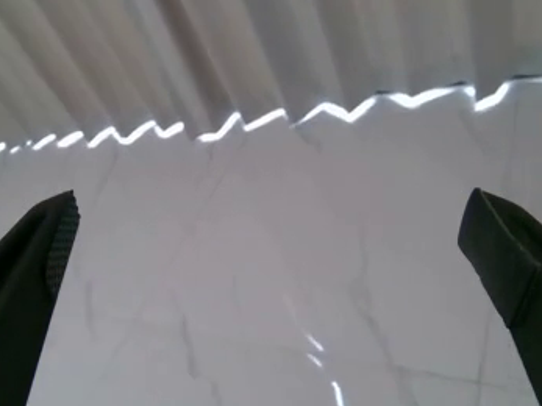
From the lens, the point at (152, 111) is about 1736 millimeters away.
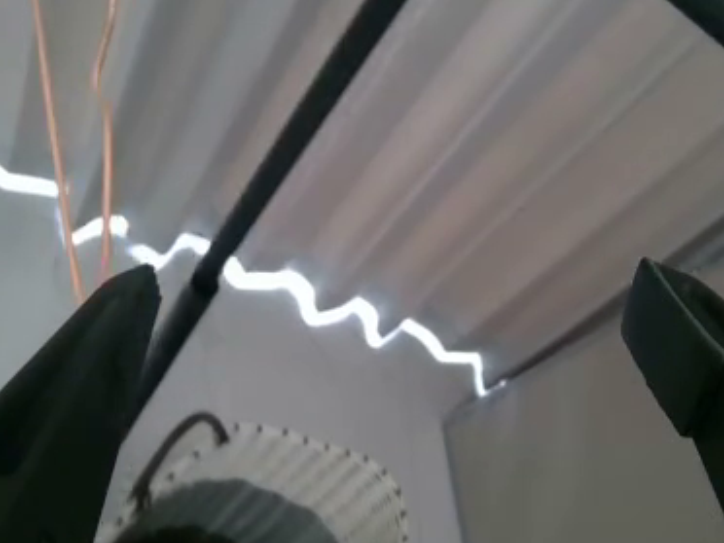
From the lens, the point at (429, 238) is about 1458 millimeters away.
